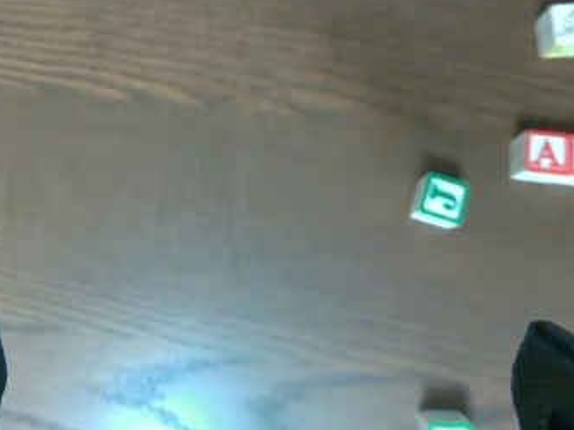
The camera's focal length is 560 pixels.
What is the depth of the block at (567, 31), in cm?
40.7
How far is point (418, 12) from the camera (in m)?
0.44
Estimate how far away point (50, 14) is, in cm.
46.9
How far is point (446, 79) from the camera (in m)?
0.43
